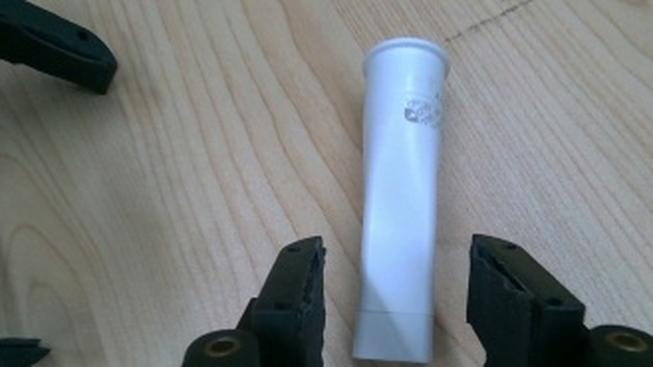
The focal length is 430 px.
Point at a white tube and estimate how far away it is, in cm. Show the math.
Location: (405, 64)
Opposite edges: (395, 359), (406, 38)
Apparent size = sqrt((406 - 395)^2 + (359 - 38)^2) = 321 px
Actual size: about 8.7 cm
Distance from the camera = focal length * actual size / apparent size = 430 * 8.7 / 321 = 11.7 cm
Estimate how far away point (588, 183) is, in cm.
13.4
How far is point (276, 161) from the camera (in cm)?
14.2
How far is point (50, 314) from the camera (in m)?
0.134
